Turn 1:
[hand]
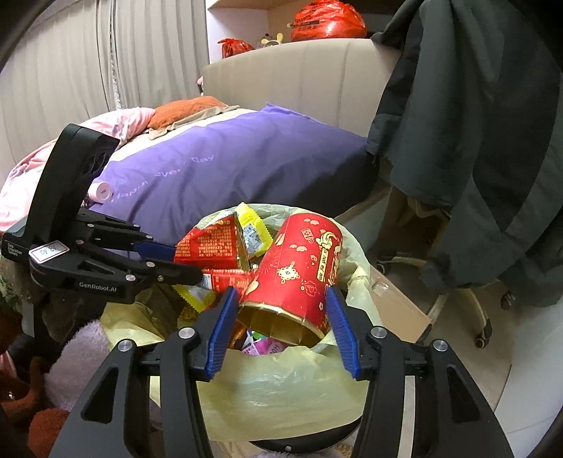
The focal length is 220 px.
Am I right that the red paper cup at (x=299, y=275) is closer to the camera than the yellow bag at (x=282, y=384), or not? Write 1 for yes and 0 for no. 0
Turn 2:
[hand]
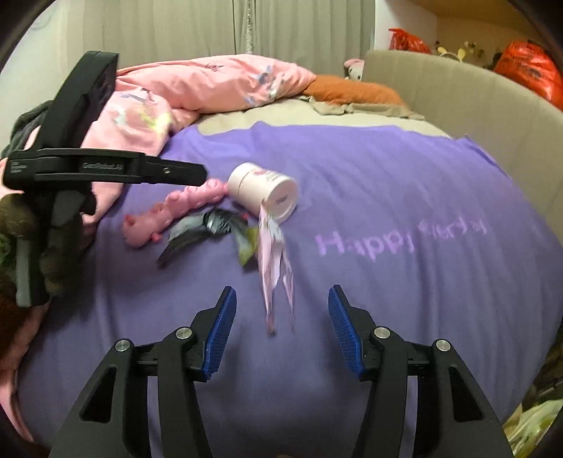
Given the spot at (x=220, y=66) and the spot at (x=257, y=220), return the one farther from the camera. The spot at (x=220, y=66)
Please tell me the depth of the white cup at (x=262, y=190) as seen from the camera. 209 mm
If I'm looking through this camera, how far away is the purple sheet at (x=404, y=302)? 148 mm
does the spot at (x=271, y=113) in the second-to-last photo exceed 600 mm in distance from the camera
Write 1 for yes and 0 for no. 1
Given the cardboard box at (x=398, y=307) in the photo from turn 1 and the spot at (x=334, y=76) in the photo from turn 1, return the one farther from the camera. The spot at (x=334, y=76) in the photo from turn 1
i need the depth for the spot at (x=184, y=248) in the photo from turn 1 174 mm
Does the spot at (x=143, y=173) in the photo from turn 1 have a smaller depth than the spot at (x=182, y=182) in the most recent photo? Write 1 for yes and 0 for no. 0
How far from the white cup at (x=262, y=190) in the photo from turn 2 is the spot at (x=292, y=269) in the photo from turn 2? 83 mm
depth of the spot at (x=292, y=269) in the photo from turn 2 181 mm
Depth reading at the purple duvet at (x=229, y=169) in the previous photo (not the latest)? 406 mm
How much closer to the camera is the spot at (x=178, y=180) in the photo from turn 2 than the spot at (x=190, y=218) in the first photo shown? 152 mm
